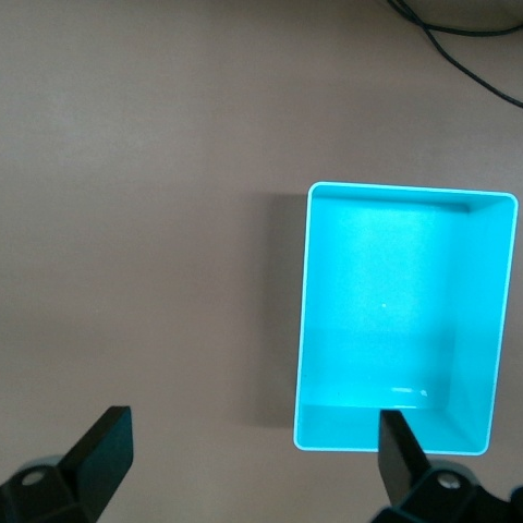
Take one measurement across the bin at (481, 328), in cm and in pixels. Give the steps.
Real size ~ 25.4 cm
Edge pixels: (301, 315), (503, 327)
Apparent size = sqrt((503 - 301)**2 + (327 - 315)**2) = 202 px
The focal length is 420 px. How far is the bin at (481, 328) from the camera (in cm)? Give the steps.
Distance from the camera = focal length * real size / apparent size = 420 * 25.4 / 202 = 52.8 cm
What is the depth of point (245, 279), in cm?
58.3
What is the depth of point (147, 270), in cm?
57.7
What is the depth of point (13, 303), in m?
0.577
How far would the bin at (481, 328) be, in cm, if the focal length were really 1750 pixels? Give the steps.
Distance from the camera = focal length * real size / apparent size = 1750 * 25.4 / 202 = 220.0 cm
